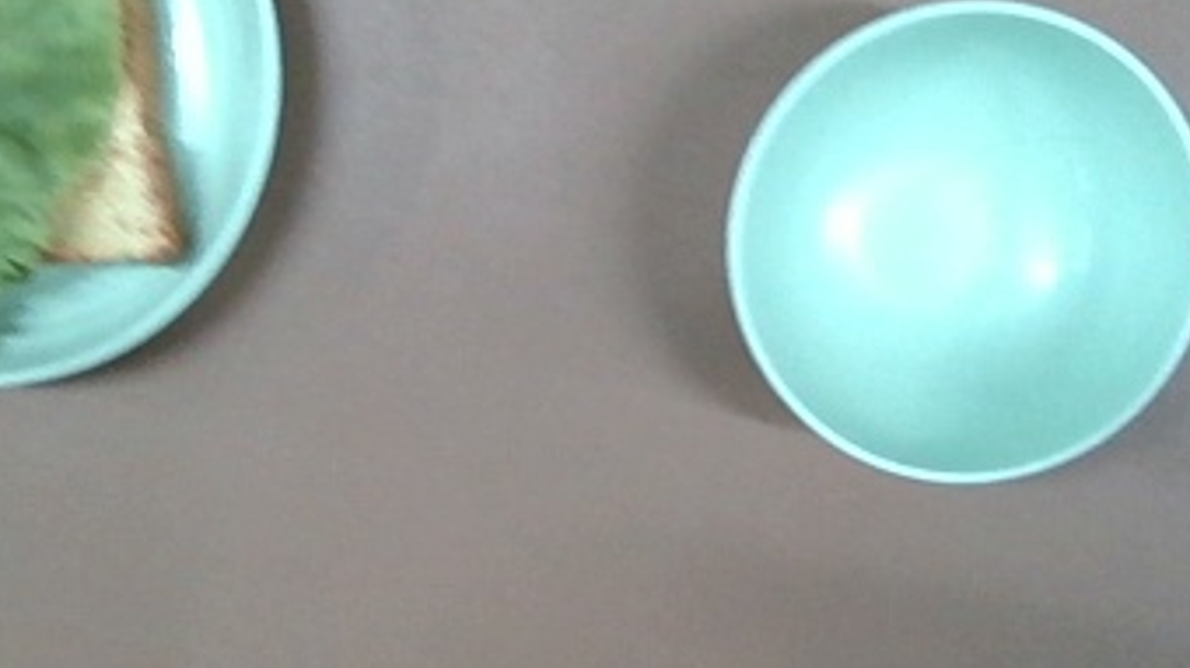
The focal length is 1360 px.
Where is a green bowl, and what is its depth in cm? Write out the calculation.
Pixel: (971, 218)
Opposite edges: (971, 1), (971, 480)
Apparent size = 480 - 1 = 479 px
True size ≈ 13.5 cm
Depth = focal length * true size / apparent size = 1360 * 13.5 / 479 = 38.3 cm
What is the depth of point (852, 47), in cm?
37.2
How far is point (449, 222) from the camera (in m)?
0.438
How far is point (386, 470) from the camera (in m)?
0.450
